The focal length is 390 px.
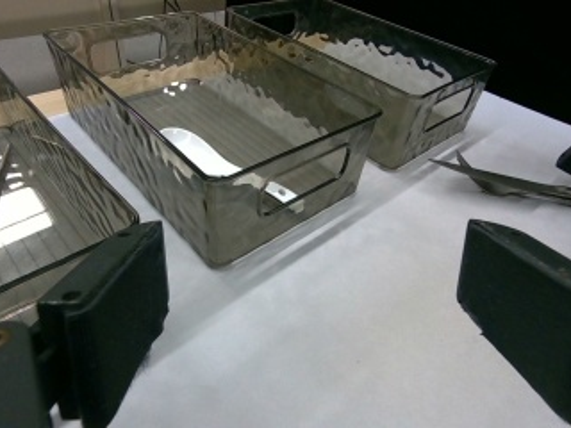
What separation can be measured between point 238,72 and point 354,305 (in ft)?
0.890

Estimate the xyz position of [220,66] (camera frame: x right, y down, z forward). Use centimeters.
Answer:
(-7.0, -15.9, 41.8)

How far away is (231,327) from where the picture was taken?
0.749ft

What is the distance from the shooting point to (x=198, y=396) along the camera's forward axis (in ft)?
0.646

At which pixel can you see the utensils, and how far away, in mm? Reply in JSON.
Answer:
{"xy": [530, 188], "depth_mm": 351}

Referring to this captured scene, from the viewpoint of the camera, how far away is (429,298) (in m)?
0.259

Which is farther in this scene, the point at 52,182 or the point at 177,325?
the point at 52,182

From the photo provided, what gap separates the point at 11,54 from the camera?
0.952m

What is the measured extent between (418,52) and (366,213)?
0.811 ft

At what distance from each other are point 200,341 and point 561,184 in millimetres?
372

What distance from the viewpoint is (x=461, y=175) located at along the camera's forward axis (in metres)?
0.372

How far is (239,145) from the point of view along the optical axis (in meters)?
0.367

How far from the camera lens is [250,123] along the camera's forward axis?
15.70 inches

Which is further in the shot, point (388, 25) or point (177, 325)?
point (388, 25)

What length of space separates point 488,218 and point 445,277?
3.52 inches

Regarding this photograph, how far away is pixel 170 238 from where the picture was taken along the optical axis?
0.904ft

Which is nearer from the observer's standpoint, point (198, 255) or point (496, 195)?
point (198, 255)

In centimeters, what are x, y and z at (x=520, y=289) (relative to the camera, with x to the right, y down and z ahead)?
(4.4, 1.4, 7.2)
